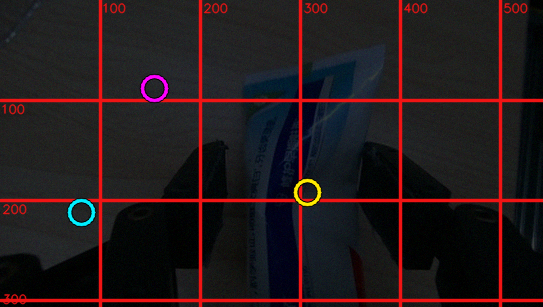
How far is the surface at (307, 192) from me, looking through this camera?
9.0 cm
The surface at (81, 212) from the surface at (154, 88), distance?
5.9 cm
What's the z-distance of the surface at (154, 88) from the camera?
12.3 cm
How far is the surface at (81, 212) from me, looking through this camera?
10.8 cm
